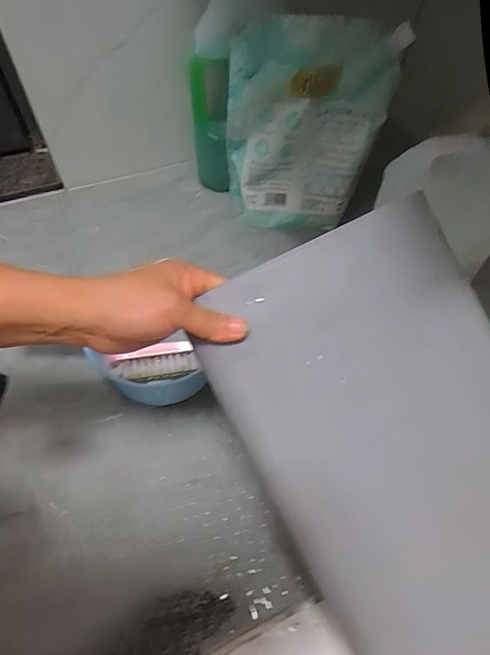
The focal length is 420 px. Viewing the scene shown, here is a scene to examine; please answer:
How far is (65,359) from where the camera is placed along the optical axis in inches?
21.58

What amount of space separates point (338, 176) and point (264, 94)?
0.544 feet

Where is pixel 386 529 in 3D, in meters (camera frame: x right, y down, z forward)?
(0.105, 0.148, 0.304)

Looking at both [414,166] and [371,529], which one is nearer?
[371,529]

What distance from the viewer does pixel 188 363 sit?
19.86 inches

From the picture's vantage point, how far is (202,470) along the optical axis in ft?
1.54

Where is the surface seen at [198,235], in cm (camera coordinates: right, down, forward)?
(-7.9, -15.6, 70.6)

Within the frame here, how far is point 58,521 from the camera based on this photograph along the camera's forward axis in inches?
17.51

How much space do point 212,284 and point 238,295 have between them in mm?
21

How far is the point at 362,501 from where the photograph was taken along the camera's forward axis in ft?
1.01

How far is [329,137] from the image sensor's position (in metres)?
0.60

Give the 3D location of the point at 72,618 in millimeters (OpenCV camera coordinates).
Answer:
(-164, 277, 395)

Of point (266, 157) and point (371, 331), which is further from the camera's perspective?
point (266, 157)

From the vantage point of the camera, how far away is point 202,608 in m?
0.38

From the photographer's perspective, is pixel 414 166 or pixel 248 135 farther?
pixel 248 135

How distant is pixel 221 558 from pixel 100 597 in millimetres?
120

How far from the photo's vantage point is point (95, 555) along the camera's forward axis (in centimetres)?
42.4

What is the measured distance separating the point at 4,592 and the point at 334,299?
422 millimetres

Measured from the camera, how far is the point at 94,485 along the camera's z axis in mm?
465

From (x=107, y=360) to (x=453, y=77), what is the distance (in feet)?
1.87

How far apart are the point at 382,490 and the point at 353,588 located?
0.233 ft

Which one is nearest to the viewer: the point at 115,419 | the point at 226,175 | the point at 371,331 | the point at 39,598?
the point at 371,331

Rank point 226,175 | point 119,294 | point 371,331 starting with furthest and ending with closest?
point 226,175 > point 371,331 > point 119,294
